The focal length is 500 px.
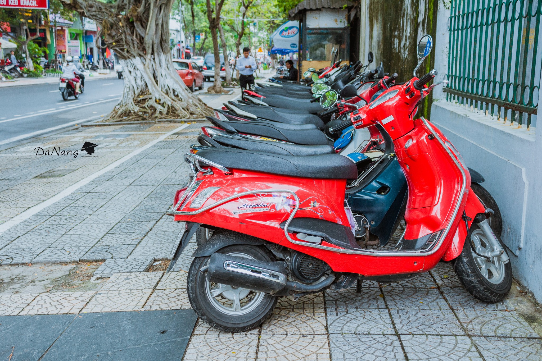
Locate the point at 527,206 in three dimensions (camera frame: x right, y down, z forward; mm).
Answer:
(1671, 172, 3248)

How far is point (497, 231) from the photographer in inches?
142

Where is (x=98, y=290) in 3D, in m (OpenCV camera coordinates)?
(-1.21, 0.78, 3.51)

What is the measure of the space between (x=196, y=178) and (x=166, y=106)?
33.1 ft

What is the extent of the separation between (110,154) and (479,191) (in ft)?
21.4

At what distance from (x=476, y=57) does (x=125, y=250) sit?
3497 mm

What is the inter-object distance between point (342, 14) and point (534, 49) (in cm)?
1127

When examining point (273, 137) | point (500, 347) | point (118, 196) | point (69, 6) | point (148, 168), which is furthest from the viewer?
point (69, 6)

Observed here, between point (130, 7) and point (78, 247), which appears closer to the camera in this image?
point (78, 247)

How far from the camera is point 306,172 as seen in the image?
286 cm

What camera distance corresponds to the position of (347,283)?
2.97m

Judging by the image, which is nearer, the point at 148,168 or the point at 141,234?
the point at 141,234

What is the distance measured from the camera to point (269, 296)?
2924mm

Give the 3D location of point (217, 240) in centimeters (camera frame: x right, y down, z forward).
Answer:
(-31, 34, 286)

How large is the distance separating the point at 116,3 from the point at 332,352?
1162 cm

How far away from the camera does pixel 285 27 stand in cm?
1838

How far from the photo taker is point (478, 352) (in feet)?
8.66

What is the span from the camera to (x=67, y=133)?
1118cm

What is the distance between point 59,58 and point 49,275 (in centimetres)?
4805

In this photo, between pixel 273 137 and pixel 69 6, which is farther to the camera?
pixel 69 6

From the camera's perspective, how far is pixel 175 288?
138 inches

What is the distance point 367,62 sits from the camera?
11.9 meters

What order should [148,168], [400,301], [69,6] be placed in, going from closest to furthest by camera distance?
[400,301], [148,168], [69,6]
